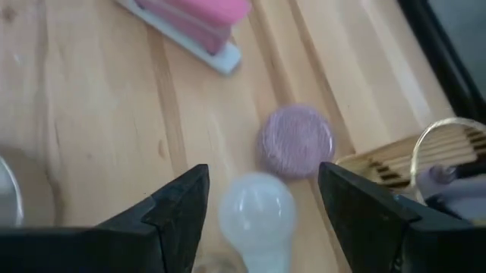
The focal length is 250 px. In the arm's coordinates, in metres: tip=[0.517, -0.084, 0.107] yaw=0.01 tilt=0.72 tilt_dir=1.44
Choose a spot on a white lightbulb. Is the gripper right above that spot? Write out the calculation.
White lightbulb: at (258, 214)
Where the gripper would land: (245, 193)
Gap right in the picture ≈ 0.009 m
Gap up in the picture ≈ -0.014 m
Picture right, in the arm's axes = (cos(yaw), sin(yaw)) = (cos(0.01), sin(0.01)) = (1.000, 0.010)
Picture up, in the arm's axes = (-sin(yaw), cos(yaw)) = (-0.010, 1.000)
Move = gap right * picture right + gap up * picture up = 0.009 * (1.000, 0.010) + (-0.014) * (-0.010, 1.000) = (0.009, -0.014) m
New position = tip + move = (0.517, -0.084) + (0.009, -0.014) = (0.526, -0.098) m
Length of the move = sqrt(0.009^2 + (-0.014)^2) = 0.017 m
Lined up (within 0.02 m)? 0.017 < 0.02, so yes
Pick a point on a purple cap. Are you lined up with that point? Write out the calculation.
Purple cap: at (295, 142)
Where the gripper would land: (245, 193)
Gap right in the picture ≈ 0.039 m
Gap up in the picture ≈ 0.040 m
Picture right, in the arm's axes = (cos(yaw), sin(yaw)) = (cos(0.01), sin(0.01)) = (1.000, 0.010)
Picture up, in the arm's axes = (-sin(yaw), cos(yaw)) = (-0.010, 1.000)
Move = gap right * picture right + gap up * picture up = 0.039 * (1.000, 0.010) + 0.040 * (-0.010, 1.000) = (0.039, 0.040) m
New position = tip + move = (0.517, -0.084) + (0.039, 0.040) = (0.556, -0.044) m
Length of the move = sqrt(0.039^2 + 0.040^2) = 0.056 m
Lined up (within 0.02 m)? 0.056 >= 0.02, so no
